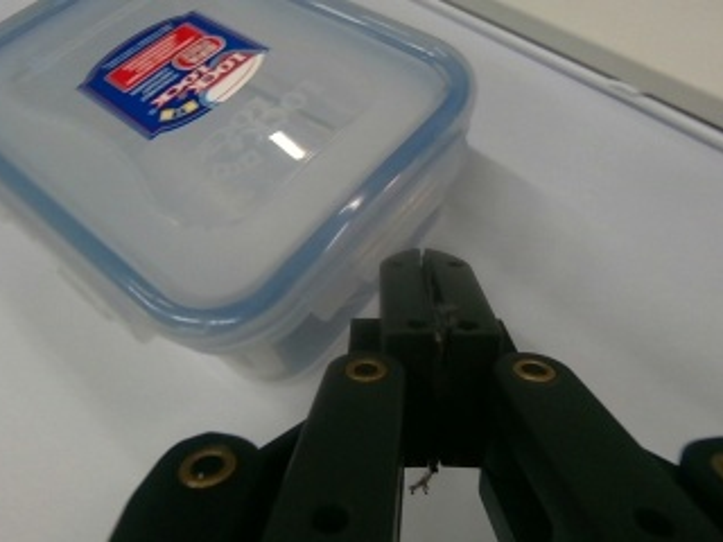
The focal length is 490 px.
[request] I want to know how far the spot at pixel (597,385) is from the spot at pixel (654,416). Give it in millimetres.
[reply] Approximately 14 mm.
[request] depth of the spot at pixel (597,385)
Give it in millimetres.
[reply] Close to 122 mm.
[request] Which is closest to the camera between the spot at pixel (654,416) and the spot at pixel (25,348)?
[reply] The spot at pixel (654,416) is closest.
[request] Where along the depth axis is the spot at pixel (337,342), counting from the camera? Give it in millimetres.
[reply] Estimated at 125 mm.
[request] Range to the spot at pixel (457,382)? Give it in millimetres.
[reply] Approximately 75 mm.
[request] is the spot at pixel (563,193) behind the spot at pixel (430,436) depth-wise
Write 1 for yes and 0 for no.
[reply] 1
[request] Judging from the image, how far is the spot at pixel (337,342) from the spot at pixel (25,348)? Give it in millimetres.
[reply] Roughly 92 mm.
